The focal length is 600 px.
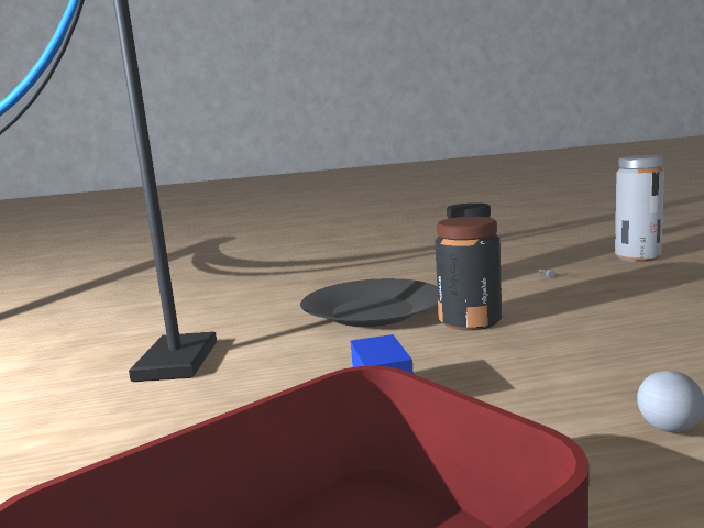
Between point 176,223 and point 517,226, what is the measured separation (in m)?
0.929

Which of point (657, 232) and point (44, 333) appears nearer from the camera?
point (44, 333)

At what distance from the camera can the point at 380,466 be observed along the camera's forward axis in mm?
402

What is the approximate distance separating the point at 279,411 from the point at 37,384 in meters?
0.370

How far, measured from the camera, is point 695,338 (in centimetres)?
58.4

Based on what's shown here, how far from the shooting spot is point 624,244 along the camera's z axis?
0.881 metres

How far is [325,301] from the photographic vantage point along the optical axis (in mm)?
771

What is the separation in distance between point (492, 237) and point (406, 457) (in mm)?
318

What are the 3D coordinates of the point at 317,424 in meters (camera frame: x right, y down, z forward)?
(-0.022, 0.101, 0.379)

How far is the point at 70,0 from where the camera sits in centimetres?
55.4

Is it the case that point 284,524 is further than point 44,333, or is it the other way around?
point 44,333

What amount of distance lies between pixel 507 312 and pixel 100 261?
2.832 ft

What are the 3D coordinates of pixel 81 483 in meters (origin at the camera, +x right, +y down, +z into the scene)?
(-0.131, 0.107, 0.293)

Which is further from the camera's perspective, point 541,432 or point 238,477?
point 238,477

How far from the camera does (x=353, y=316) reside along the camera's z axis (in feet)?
2.382

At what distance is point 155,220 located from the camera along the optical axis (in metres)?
0.598

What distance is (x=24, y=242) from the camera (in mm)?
1546
